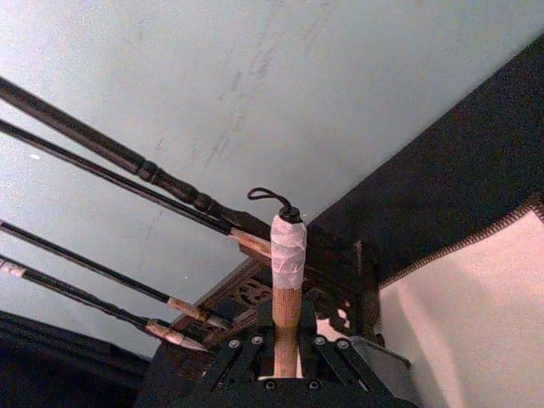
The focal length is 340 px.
From the camera, the point at 169,88 is more distant than the handle near 288,281 by 21.8cm.
Of the point at 169,363 and the point at 19,266, the shallower in depth is the point at 19,266.
As for the point at 35,319 and the point at 68,199, the farther away is the point at 35,319.
In this image, the depth of the point at 494,382 is roughly 17.0cm.
The handle near 288,281 and the point at 494,382 sit about 12.9cm from each other.
